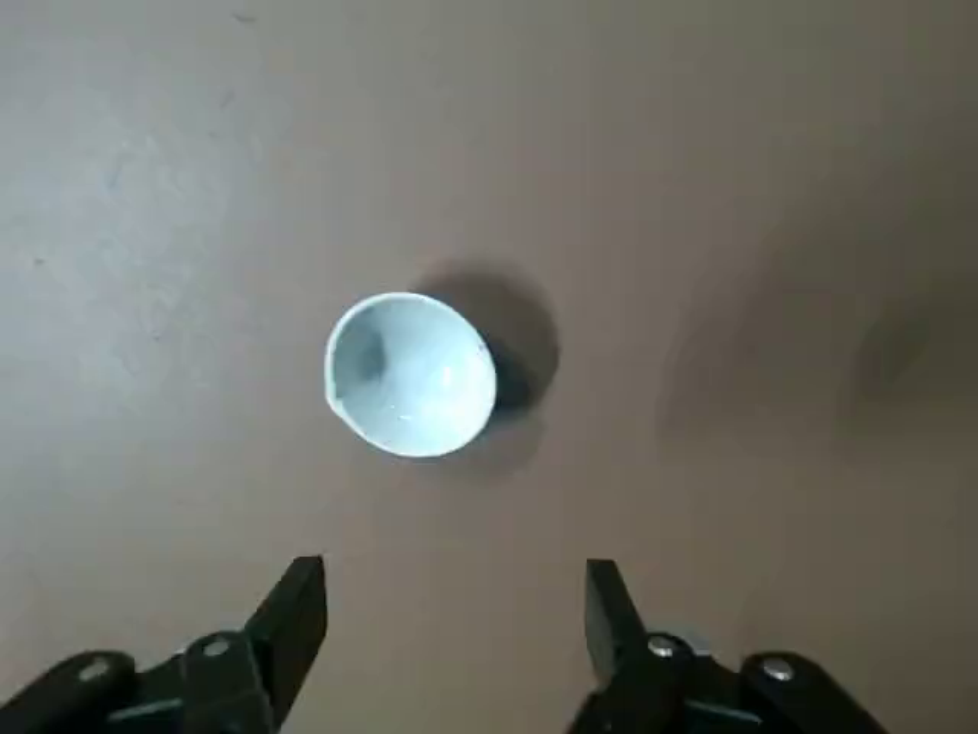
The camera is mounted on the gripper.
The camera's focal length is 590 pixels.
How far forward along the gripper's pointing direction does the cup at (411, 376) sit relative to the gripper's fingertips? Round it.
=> approximately 9 centimeters
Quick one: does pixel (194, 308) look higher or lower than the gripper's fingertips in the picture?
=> higher
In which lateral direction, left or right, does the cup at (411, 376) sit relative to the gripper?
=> left
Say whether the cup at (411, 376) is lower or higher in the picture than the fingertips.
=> higher
